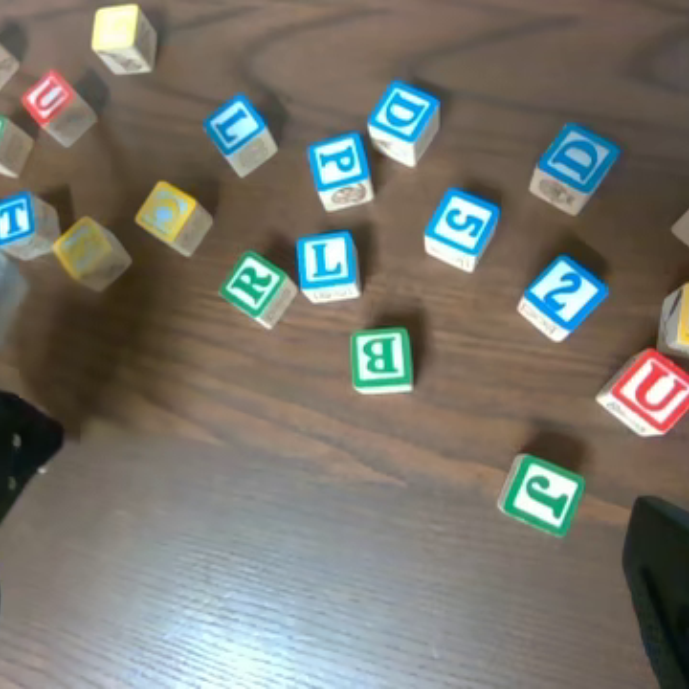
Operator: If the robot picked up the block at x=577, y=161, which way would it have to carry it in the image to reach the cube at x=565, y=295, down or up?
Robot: Down.
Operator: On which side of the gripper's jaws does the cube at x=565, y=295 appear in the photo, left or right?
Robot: Right.
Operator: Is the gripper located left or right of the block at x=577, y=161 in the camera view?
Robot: Left.
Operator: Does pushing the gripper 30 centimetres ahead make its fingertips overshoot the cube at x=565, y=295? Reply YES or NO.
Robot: YES.
